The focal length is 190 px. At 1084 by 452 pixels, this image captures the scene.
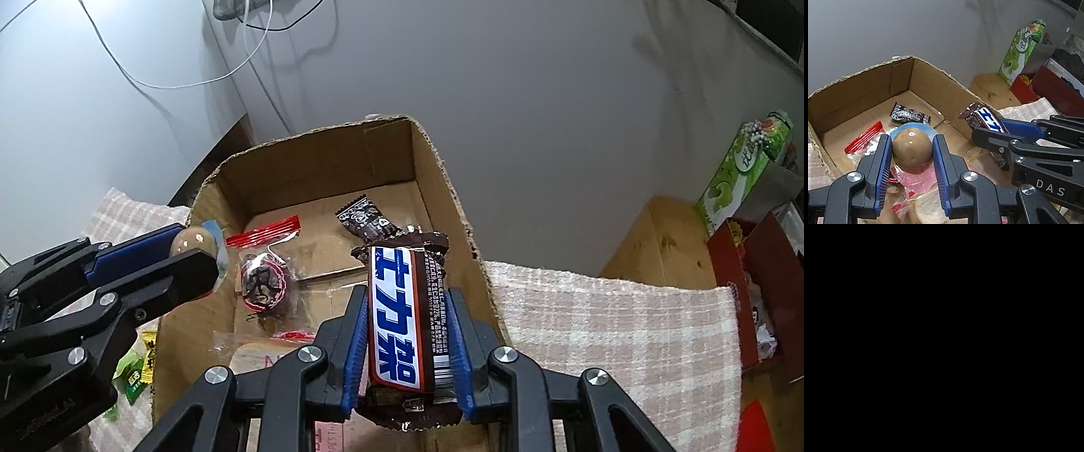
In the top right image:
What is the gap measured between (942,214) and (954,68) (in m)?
0.664

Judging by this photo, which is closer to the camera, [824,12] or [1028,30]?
[824,12]

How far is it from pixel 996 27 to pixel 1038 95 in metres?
0.326

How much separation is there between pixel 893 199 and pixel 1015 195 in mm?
138

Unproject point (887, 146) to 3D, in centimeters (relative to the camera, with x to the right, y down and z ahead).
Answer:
(-3.1, 2.0, 10.2)

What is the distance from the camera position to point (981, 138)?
0.174 m

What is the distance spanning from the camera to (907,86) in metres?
0.284

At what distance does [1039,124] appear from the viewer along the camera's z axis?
0.177m

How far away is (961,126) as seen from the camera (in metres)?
0.261

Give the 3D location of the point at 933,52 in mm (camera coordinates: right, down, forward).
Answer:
(-38, -206, 644)

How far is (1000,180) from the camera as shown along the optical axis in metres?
0.188

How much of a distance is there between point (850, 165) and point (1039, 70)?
72.3cm

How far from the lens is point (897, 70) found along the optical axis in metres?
0.248

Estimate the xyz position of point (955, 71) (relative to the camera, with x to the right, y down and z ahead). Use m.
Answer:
(0.038, -0.162, 0.763)

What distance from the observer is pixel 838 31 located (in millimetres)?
439

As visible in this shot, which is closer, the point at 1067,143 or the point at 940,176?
the point at 940,176

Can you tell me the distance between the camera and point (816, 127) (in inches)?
7.19

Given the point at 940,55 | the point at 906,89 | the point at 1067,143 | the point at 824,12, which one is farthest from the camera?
the point at 940,55

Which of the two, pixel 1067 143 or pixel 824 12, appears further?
pixel 824 12

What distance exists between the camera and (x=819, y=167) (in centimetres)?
17.4

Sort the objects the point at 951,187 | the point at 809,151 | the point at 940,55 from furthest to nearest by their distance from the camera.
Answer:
the point at 940,55 → the point at 809,151 → the point at 951,187

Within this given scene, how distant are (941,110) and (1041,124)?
0.462ft

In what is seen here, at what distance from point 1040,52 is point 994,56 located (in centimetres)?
21.5
